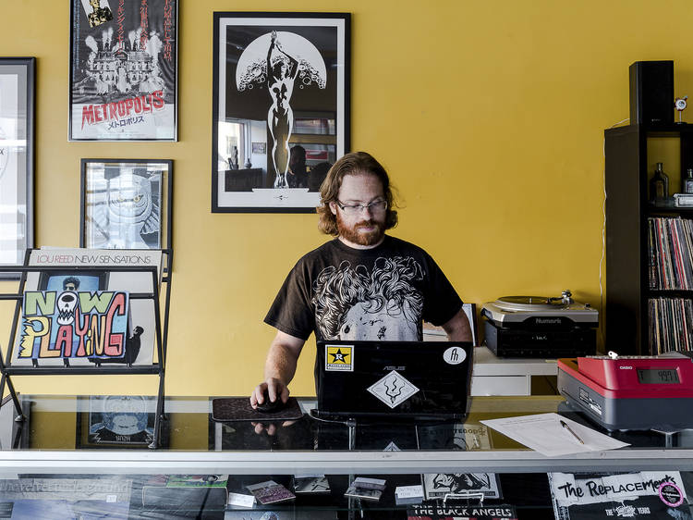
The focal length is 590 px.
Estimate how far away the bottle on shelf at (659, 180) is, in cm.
302.5
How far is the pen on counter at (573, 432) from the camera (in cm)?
125.4
